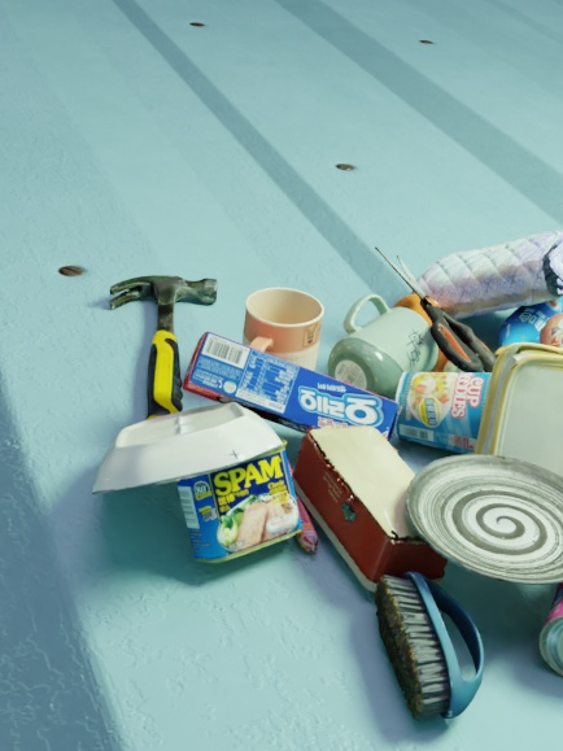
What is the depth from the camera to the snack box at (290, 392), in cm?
116.7
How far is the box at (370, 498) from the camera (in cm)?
107.1
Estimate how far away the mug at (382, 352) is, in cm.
129.7
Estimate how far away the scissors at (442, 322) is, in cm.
131.8
